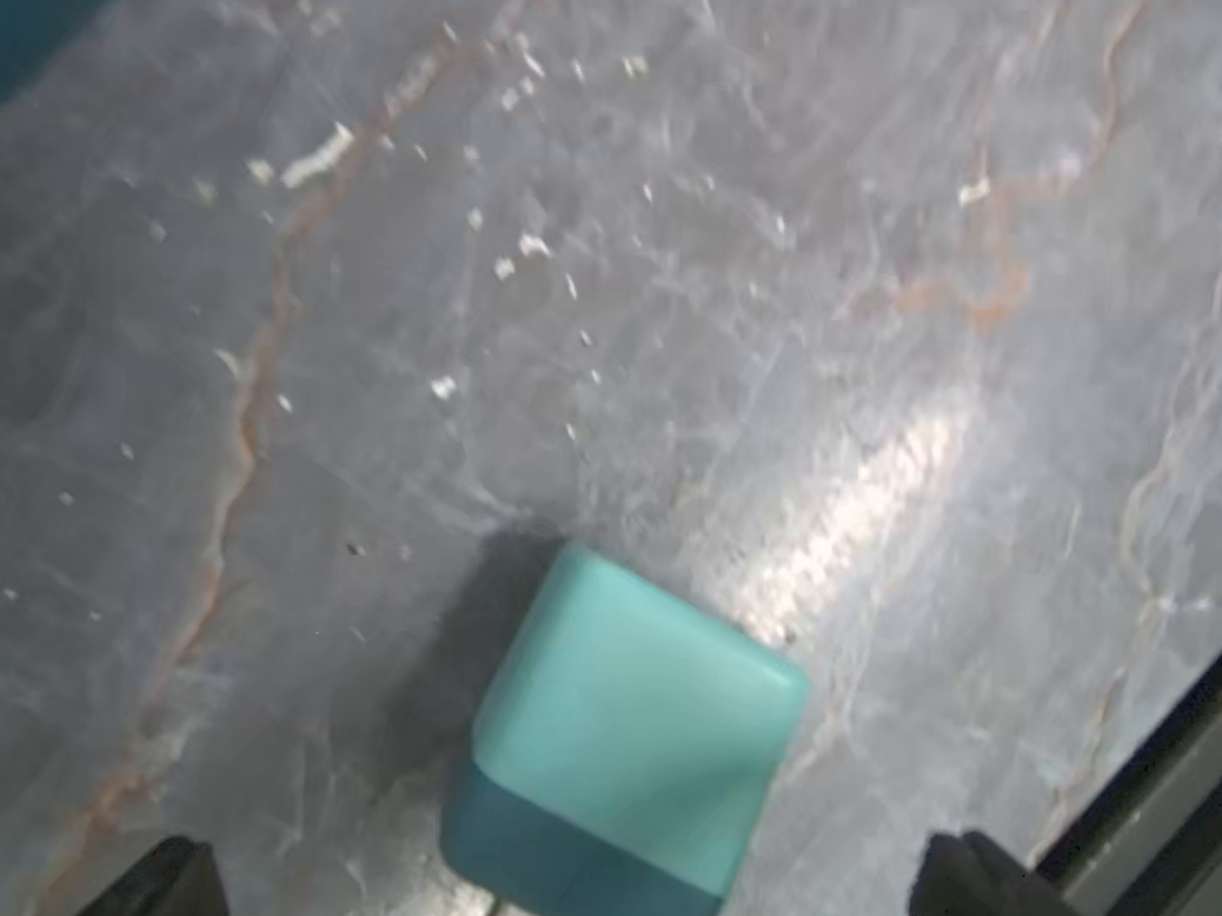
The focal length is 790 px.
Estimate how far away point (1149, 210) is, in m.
0.15
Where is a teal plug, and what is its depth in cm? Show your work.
Position in the image: (633, 729)
Endpoints: (472, 742), (741, 862)
Span in the image = √((741 - 472)² + (862 - 742)²) = 295 px
Physical span ≈ 4.1 cm
Depth = focal length · physical span / span in the image = 790 · 4.1 / 295 = 11.0 cm
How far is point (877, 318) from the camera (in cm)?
14.3
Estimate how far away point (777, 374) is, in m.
0.14
